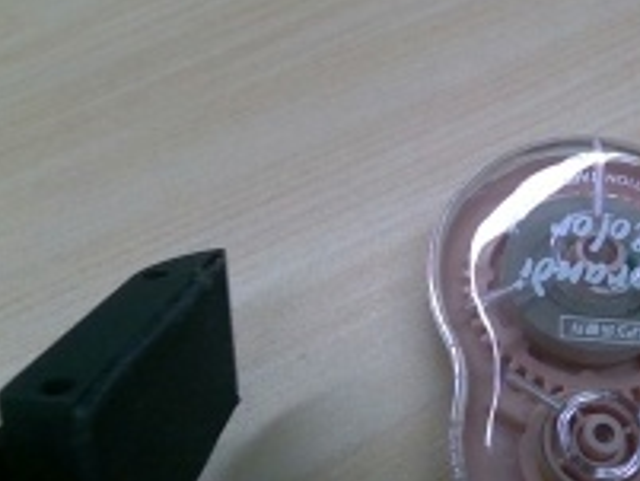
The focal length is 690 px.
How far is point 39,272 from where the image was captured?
0.435 ft

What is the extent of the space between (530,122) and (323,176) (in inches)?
1.69

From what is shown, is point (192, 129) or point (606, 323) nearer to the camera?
point (606, 323)

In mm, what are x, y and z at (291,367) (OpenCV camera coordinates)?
(-4, 21, 114)

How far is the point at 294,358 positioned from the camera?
11.5 cm

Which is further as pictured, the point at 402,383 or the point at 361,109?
the point at 361,109

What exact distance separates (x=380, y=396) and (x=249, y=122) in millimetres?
65

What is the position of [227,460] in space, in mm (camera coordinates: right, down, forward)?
(-13, 33, 107)

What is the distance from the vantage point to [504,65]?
0.146 m

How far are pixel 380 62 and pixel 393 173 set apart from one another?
31 mm

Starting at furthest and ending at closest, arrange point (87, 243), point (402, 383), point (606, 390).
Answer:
point (87, 243) → point (402, 383) → point (606, 390)

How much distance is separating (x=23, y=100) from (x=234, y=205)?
56mm

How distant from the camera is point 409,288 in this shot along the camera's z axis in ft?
0.389

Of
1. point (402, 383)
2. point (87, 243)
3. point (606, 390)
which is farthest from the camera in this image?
point (87, 243)

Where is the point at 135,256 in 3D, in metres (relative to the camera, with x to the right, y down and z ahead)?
(-0.032, 0.003, 0.131)

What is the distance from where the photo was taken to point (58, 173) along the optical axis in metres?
0.145

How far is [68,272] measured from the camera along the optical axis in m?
0.132

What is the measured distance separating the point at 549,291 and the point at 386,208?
1.74 inches

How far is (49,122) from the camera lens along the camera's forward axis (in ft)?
0.505

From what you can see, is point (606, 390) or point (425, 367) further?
point (425, 367)

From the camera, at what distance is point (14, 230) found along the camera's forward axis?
0.139 metres

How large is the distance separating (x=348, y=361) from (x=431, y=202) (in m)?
0.035

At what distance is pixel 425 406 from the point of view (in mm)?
106
